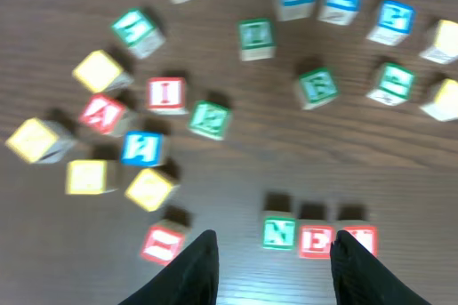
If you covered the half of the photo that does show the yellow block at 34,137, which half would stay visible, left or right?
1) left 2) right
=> 2)
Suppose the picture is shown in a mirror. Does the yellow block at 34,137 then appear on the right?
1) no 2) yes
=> 2)
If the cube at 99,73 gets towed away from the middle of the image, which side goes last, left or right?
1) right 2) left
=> 1)
